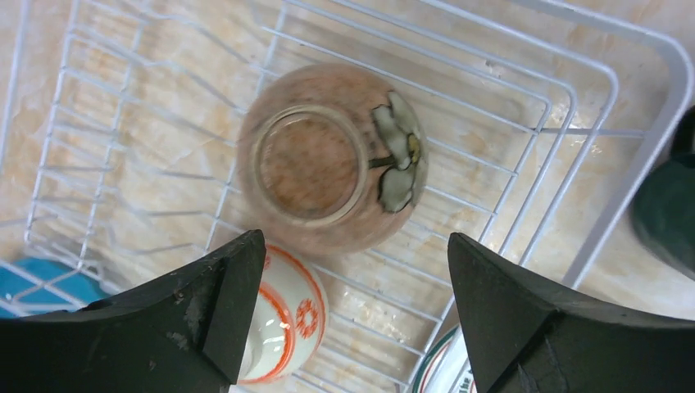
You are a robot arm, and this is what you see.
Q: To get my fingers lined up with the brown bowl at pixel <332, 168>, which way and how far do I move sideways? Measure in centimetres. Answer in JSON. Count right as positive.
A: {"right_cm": -1.1}
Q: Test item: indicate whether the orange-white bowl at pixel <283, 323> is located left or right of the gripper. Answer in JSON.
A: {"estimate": "left"}
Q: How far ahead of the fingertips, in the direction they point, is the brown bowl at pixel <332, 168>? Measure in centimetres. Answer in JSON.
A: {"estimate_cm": 5.2}
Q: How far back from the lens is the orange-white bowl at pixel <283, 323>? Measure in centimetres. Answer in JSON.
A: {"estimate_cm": 23.4}
